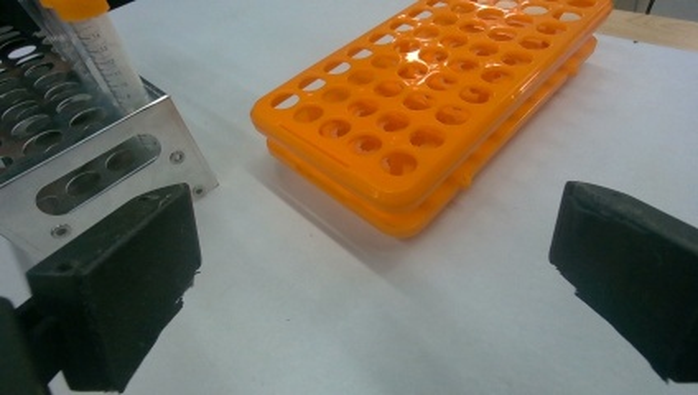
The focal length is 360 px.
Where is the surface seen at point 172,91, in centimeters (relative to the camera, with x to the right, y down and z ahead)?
(-17.0, -10.2, 34.3)

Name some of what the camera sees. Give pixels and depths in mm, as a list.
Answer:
- orange tube rack [428, 106]: 201 mm

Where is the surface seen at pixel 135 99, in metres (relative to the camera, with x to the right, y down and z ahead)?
(-0.114, -0.053, 0.191)

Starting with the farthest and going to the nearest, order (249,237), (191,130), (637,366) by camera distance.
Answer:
(191,130) > (249,237) > (637,366)

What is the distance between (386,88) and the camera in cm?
22.0

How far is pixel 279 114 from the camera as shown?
0.691ft

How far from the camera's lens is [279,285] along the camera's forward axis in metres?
0.19

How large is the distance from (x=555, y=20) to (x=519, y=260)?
170mm

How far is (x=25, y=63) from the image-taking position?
0.803 feet

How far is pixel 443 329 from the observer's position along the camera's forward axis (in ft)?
0.55

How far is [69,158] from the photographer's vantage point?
0.17 metres

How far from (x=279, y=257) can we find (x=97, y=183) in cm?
10.7

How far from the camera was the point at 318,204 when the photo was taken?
226mm

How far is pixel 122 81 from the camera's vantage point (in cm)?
18.4

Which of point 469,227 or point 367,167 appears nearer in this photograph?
point 367,167

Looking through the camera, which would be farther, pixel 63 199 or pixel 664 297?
pixel 63 199

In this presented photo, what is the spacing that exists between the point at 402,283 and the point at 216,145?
0.599 feet
